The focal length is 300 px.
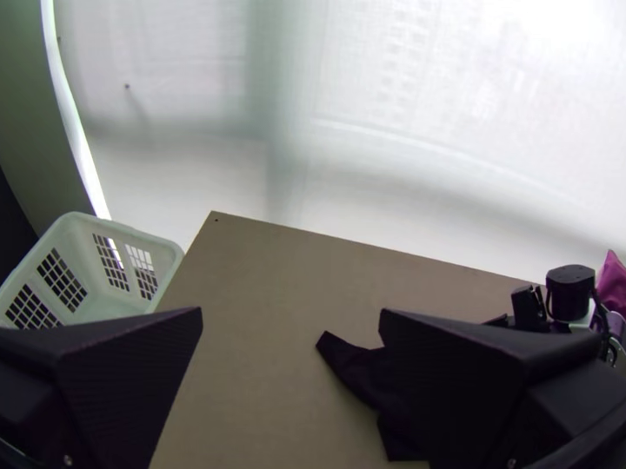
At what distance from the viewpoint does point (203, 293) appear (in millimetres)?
493

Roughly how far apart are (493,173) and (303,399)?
1.870ft

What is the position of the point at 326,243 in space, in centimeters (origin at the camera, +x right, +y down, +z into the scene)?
(2.8, 1.9, 61.7)

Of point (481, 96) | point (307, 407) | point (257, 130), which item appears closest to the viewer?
point (307, 407)

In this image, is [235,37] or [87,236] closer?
[235,37]

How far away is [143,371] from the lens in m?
0.06

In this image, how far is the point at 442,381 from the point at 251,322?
0.43m

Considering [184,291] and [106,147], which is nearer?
[184,291]

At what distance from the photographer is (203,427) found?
0.34 m

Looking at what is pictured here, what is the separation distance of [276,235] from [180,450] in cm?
44.0

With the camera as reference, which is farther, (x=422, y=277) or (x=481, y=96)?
(x=422, y=277)

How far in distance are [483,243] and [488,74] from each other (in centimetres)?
43.4

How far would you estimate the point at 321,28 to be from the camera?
0.41 meters

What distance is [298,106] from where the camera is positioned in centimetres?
52.5

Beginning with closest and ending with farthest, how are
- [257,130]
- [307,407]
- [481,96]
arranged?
1. [307,407]
2. [481,96]
3. [257,130]

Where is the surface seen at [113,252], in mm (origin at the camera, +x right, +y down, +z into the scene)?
(-506, 44, 642)

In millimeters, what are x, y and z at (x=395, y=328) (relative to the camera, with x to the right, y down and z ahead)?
(29, 32, 97)

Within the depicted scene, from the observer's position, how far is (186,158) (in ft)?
2.03

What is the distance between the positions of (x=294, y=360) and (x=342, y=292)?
0.16 metres

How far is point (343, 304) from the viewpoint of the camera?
0.52 meters

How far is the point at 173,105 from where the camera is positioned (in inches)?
20.68

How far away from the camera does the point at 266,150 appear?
1.966 ft

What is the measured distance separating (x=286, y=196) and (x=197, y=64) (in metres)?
0.35
